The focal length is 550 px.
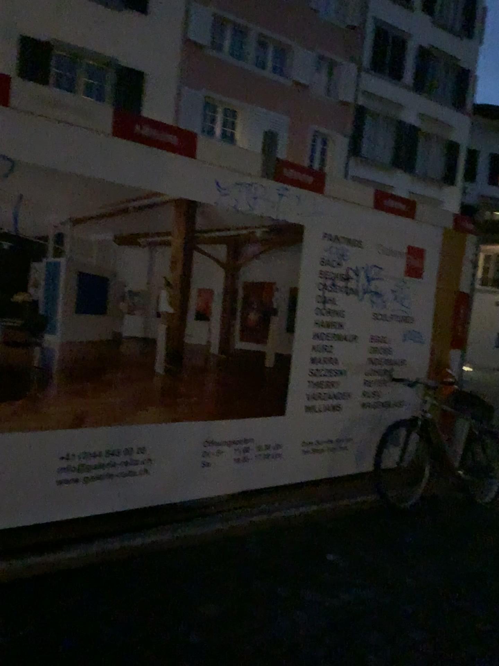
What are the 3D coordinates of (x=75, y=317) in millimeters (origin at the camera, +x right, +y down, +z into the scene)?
(-881, -42, 2803)

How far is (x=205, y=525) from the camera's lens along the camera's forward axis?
3234mm

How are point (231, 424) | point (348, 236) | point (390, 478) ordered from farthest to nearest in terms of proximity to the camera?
point (390, 478), point (348, 236), point (231, 424)

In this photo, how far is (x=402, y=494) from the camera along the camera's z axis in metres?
4.18

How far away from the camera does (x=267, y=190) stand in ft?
11.5

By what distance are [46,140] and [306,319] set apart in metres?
1.92

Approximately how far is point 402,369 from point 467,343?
723 millimetres

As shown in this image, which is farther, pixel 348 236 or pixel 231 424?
pixel 348 236

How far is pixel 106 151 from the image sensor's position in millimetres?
2826

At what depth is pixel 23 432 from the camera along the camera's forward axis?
2.69 m

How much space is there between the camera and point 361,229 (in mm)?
4016

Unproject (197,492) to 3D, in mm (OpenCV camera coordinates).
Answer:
(-311, 1010, 3355)

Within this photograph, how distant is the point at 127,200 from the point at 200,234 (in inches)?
19.2

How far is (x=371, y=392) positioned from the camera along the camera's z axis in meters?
4.25

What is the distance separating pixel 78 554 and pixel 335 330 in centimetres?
221

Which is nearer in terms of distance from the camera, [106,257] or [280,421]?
[106,257]

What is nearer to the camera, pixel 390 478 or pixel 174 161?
pixel 174 161

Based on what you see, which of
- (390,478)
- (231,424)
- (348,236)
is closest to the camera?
(231,424)

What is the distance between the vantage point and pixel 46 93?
8.63ft

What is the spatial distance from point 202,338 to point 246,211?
0.83 m

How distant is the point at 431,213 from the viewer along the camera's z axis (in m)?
4.52

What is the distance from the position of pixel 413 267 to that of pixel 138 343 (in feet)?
7.96

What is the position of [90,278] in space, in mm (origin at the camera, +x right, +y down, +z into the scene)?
(-811, -243, 2834)
